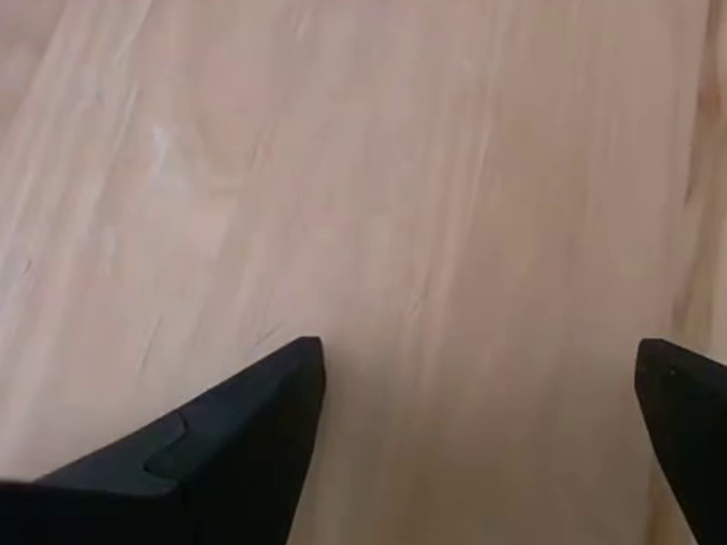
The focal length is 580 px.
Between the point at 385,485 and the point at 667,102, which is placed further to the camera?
the point at 667,102

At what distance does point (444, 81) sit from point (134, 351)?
8.3 centimetres

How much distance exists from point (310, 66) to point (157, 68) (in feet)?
0.10

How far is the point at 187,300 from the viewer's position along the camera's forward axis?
0.370 feet

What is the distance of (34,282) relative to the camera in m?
0.11

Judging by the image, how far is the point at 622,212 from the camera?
0.12m

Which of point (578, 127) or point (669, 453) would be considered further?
point (578, 127)

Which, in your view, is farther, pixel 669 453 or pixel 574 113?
pixel 574 113

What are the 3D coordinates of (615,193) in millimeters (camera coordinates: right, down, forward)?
(55, -17, 121)

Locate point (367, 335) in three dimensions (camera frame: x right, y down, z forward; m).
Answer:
(0.001, 0.012, 0.113)

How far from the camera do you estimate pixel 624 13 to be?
0.432ft

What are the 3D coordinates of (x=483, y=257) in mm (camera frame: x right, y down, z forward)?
(25, -3, 117)

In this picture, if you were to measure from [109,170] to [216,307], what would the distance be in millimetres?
35

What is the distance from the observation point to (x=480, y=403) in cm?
11.1

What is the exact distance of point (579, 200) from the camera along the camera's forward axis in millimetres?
121

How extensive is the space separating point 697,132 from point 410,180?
0.226 feet

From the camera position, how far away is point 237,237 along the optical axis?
11.6 cm

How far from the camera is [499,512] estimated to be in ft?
0.35

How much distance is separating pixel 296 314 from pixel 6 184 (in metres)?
0.06

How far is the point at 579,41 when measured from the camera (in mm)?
129

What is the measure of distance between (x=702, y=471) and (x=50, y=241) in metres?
0.12
